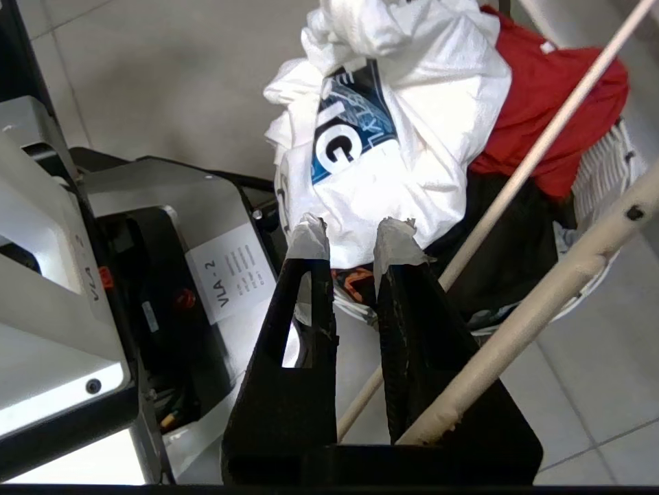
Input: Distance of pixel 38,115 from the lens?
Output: 54.0cm
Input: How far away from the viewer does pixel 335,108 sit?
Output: 42.9cm
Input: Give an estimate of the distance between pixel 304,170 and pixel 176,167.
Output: 24.5cm
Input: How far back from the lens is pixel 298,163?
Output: 45.9cm
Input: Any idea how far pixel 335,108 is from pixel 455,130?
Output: 11.4cm
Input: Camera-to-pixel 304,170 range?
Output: 45.8cm
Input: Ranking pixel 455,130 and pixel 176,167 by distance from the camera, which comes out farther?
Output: pixel 176,167
